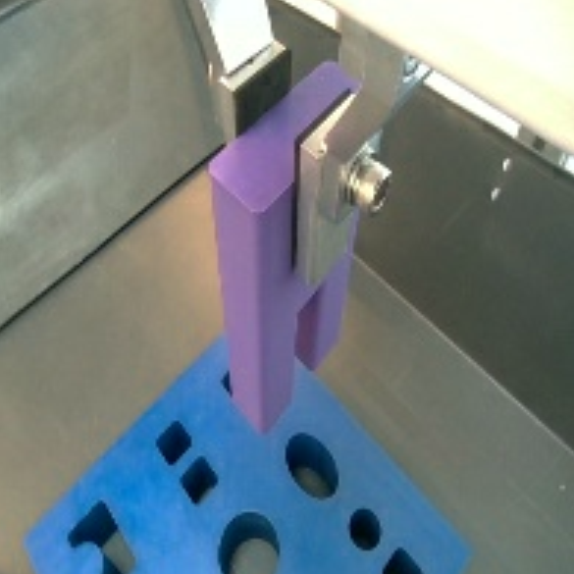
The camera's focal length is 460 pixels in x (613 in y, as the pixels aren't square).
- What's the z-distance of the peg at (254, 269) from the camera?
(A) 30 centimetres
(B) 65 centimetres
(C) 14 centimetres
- (C) 14 centimetres
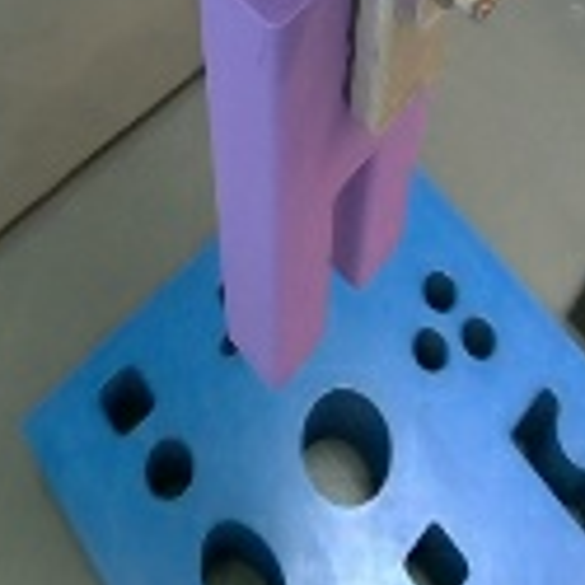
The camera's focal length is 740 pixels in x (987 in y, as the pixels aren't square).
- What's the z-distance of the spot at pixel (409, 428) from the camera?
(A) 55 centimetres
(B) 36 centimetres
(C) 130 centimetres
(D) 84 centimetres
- (B) 36 centimetres
